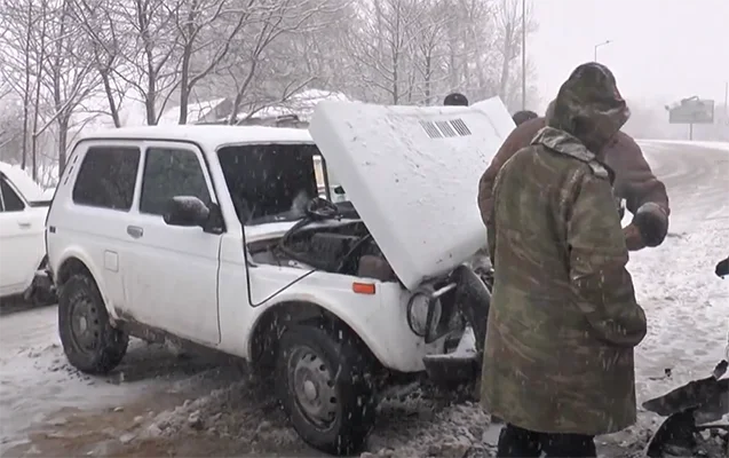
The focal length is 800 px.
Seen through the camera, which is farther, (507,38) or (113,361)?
(507,38)

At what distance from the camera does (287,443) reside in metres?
4.61

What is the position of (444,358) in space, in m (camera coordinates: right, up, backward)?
(0.40, -0.64, -3.96)

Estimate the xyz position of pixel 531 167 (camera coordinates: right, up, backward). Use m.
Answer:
(0.57, 0.21, -2.72)

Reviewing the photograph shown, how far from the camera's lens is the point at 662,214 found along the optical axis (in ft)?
14.0

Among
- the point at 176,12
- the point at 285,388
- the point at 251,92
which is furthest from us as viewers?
the point at 251,92

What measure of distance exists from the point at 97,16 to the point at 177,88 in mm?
2095

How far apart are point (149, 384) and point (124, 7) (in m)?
8.98

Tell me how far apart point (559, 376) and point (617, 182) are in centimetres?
233

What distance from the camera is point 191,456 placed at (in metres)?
4.49

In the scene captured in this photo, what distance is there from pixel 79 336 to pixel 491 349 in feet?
13.4

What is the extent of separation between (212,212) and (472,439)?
6.74 ft

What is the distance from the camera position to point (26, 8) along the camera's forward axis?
50.1 feet

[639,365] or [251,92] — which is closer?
[639,365]

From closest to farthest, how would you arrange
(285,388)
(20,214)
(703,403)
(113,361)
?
(703,403)
(285,388)
(113,361)
(20,214)

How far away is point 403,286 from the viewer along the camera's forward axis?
13.6 feet

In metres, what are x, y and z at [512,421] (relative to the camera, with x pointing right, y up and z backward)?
(0.53, -0.69, -2.87)

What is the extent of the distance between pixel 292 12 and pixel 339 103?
11679 millimetres

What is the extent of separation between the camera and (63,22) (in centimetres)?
1407

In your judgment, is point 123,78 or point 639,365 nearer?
point 639,365

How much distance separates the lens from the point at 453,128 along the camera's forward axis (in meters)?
5.07

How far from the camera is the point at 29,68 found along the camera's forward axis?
53.1 feet

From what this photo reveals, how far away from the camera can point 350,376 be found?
13.9 feet
